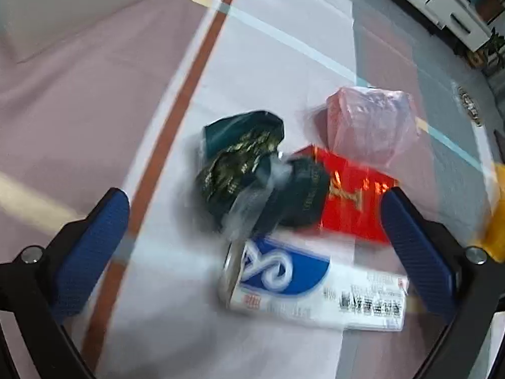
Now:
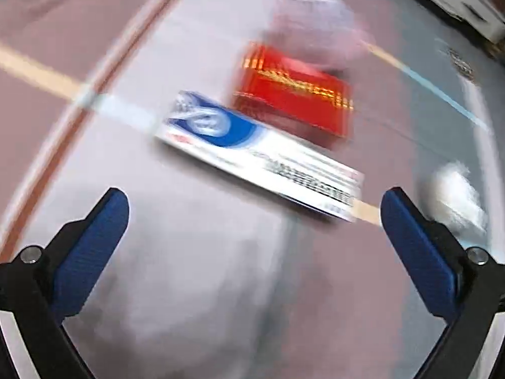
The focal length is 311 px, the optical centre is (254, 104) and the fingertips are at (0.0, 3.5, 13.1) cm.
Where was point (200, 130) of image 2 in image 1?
[270, 285]
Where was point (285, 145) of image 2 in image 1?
[347, 274]
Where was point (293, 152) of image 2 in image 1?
[357, 280]
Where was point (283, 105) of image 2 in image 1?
[341, 224]
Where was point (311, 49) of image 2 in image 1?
[372, 150]
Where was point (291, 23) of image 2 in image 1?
[354, 122]
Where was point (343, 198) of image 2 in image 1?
[399, 312]
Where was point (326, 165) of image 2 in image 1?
[386, 284]
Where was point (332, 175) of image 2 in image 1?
[391, 292]
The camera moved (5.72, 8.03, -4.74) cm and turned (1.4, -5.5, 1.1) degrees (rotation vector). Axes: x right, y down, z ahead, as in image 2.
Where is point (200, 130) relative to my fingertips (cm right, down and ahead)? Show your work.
Same point in image 1: (270, 285)
Lens distortion: too large to triangulate
Depth ≈ 18.6 cm
Right of the camera = (x - centre x) · depth / focal length = (200 - 254) · 18.6 / 311 = -3.2 cm
Down from the camera = (y - centre y) · depth / focal length = (130 - 104) · 18.6 / 311 = 1.6 cm
From the fingertips = (right, down, depth) - fingertips = (-3.2, 1.6, 18.6) - (0.0, 3.5, 13.1) = (-3.2, -1.9, 5.5) cm
If I closed now, would that point be between the fingertips? no
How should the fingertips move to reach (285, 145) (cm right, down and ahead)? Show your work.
Same point in image 1: (347, 274)
Lens distortion: too large to triangulate
Depth ≈ 20.2 cm
Right of the camera = (x - centre x) · depth / focal length = (285 - 254) · 20.2 / 311 = 2.0 cm
Down from the camera = (y - centre y) · depth / focal length = (145 - 104) · 20.2 / 311 = 2.7 cm
From the fingertips = (right, down, depth) - fingertips = (2.0, 2.7, 20.2) - (0.0, 3.5, 13.1) = (2.0, -0.8, 7.1) cm
If I closed now, would that point be between the fingertips? no
